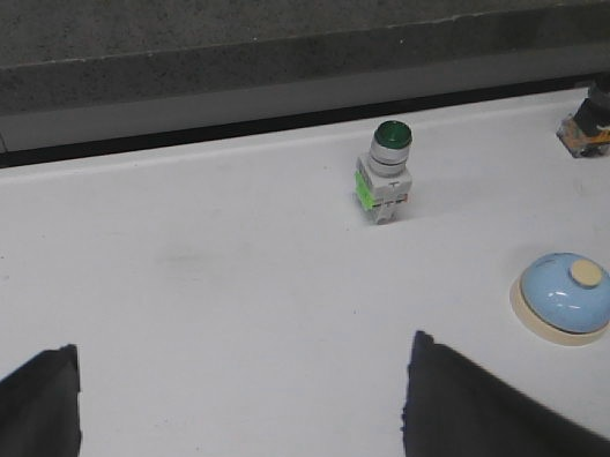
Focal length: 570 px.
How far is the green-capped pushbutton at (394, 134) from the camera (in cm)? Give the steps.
Actual span ≈ 2.5 cm
Opposite edges: (375, 131), (411, 138)
Apparent span = √((411 − 375)² + (138 − 131)²) = 37 px
Distance = focal length × actual span / apparent span = 570 × 2.5 / 37 = 38.5 cm
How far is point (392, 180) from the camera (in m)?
0.411
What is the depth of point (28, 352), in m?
0.378
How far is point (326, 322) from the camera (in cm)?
39.4
